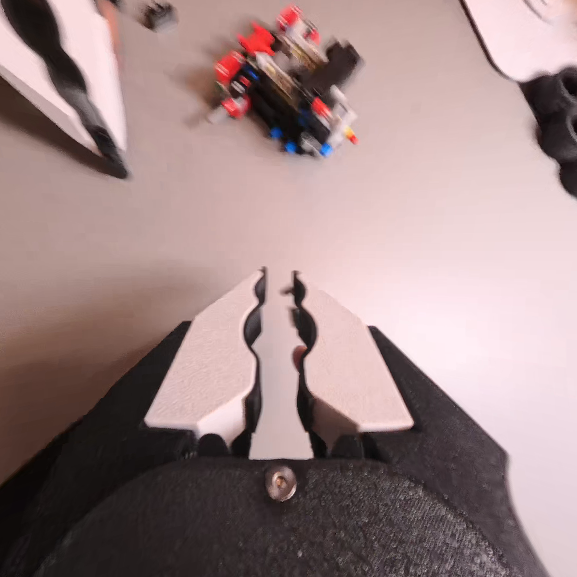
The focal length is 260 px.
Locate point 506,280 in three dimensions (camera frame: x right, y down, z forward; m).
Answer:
(0.192, -0.006, 0.240)

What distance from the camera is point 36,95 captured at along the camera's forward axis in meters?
0.147

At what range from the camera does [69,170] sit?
182mm

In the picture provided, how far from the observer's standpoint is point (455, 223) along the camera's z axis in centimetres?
23.8

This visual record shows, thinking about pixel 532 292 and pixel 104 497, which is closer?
pixel 104 497

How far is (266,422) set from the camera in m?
0.182

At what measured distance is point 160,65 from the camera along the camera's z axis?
0.207 m

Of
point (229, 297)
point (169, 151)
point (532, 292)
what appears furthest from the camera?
point (532, 292)

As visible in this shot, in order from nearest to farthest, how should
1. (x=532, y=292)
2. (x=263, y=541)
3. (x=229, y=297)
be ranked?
(x=263, y=541) < (x=229, y=297) < (x=532, y=292)

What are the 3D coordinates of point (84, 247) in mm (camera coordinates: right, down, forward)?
(-138, -27, 176)

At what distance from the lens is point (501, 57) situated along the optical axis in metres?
0.275

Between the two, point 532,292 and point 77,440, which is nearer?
point 77,440

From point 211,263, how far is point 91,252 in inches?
3.10

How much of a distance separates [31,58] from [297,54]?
16.1cm

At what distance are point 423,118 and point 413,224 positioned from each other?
103mm

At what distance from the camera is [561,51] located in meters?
0.292

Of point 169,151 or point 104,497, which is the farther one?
point 169,151

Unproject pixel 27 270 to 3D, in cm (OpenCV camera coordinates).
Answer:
(-16.8, -1.1, 16.7)

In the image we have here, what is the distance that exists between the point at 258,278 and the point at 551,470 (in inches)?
11.60

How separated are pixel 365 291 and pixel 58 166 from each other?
23.8 centimetres

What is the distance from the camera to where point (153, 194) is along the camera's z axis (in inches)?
7.50

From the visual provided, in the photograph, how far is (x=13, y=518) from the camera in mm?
130

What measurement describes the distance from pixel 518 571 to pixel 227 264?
18.3 centimetres
